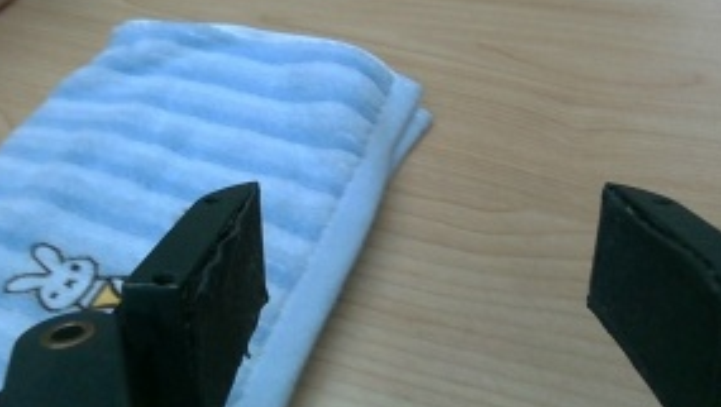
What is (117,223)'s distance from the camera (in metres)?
0.18

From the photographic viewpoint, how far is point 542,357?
0.16 meters

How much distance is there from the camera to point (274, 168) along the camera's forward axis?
193 mm

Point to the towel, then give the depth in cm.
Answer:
(99,223), 18.5 cm

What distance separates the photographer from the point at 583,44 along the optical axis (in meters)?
0.25

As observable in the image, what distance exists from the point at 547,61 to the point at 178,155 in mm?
162

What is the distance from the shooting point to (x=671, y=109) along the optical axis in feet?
0.71

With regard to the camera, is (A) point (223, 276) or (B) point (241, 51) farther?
(B) point (241, 51)

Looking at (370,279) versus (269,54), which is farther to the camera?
(269,54)

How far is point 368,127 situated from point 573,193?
0.08 metres

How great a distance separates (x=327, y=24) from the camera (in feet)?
0.91

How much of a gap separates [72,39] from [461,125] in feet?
0.69

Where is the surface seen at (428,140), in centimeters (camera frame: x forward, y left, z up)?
(21.7, -2.7, 2.5)

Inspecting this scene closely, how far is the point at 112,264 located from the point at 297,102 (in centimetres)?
8.6

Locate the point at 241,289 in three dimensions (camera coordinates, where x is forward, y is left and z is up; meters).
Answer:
(0.091, 0.019, -0.014)

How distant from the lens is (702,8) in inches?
10.14

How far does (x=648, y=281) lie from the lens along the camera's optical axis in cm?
8.3

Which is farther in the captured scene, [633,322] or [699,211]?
[699,211]
